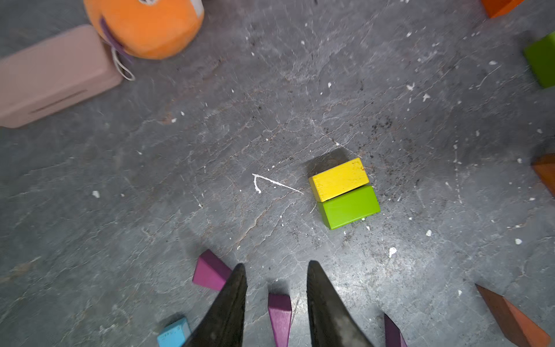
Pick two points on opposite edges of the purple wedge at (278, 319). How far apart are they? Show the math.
Actual span ≈ 2.2 cm
Edges: (270, 319), (291, 319)
Span in the image = 291 - 270 = 21 px
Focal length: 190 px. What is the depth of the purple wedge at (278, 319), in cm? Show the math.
Depth = focal length × actual span / span in the image = 190 × 2.2 / 21 = 19.9 cm
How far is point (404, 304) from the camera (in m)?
0.23
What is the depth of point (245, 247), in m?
0.24
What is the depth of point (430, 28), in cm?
27.5
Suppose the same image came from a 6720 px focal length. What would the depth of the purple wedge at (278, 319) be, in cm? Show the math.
Depth = focal length × actual span / span in the image = 6720 × 2.2 / 21 = 704.0 cm
